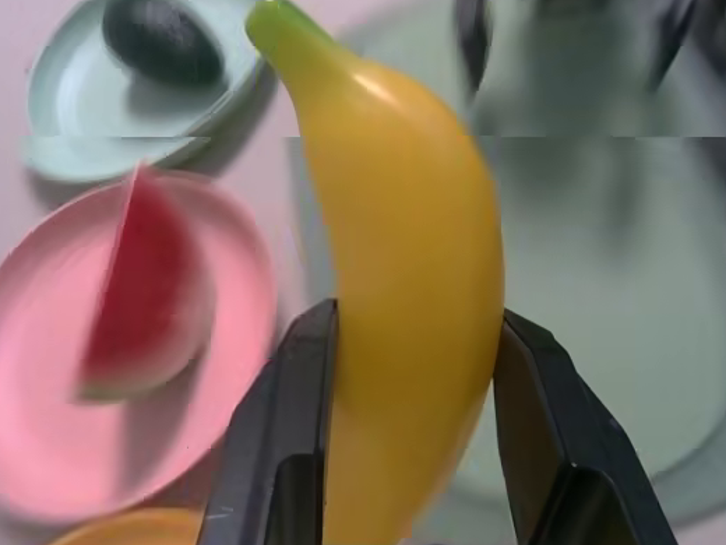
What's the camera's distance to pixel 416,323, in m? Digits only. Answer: 0.107
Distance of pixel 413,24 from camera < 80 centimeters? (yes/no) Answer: Yes.
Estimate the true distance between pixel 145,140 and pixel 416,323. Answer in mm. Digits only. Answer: 348
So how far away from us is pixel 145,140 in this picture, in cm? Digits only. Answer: 39.6
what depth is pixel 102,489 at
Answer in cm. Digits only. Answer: 27.8
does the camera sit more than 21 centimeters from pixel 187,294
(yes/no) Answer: Yes.
